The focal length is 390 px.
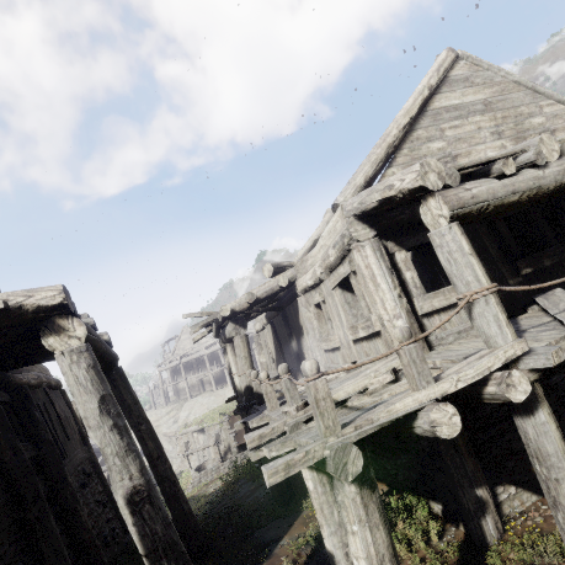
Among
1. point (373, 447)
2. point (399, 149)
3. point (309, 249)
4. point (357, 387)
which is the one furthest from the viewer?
point (309, 249)

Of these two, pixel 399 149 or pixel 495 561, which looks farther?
pixel 399 149

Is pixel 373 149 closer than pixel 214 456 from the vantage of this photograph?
Yes

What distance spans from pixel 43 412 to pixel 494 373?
35.4 feet

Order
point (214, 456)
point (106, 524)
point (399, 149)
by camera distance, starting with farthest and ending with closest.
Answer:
1. point (214, 456)
2. point (106, 524)
3. point (399, 149)

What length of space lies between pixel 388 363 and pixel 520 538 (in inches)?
124

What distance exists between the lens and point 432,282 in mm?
9595

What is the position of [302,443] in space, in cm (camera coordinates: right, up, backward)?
(25, -191, -464)

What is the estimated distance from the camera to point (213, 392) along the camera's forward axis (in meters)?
45.6

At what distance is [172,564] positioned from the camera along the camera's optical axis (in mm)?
4865

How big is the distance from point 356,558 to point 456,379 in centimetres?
199

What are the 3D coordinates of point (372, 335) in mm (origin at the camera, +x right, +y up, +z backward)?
(1795, -1052, -7675)

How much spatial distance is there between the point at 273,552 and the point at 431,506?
3268 mm

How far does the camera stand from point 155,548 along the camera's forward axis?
4.88 metres

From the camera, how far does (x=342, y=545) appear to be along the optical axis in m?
5.55

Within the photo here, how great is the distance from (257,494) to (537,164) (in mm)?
10713

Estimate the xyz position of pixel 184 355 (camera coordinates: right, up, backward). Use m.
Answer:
(-12.05, -9.06, -49.59)

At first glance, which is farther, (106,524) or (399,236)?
(106,524)

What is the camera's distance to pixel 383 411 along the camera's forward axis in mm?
3856

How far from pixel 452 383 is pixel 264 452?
9.06ft

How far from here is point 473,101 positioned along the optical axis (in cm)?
896

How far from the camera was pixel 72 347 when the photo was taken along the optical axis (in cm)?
543

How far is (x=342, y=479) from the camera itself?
11.3ft
